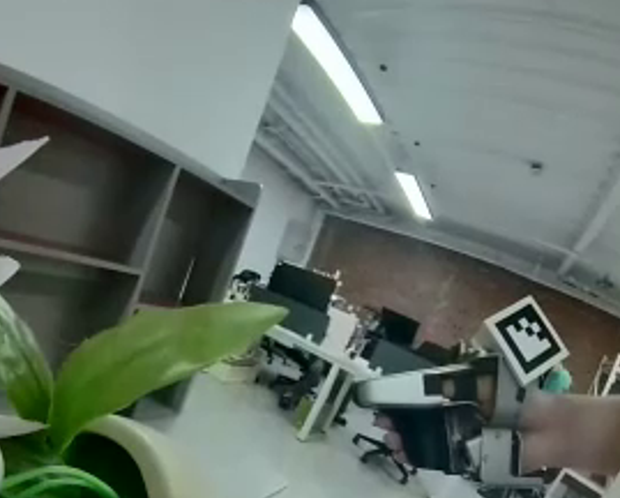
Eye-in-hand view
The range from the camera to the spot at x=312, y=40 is 2.015 m.
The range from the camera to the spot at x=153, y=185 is 0.625 m.
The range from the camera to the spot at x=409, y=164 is 4.293 m.
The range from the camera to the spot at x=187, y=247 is 0.849 m.
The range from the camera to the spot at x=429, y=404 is 0.301 m.
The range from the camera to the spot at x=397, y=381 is 0.312 m.
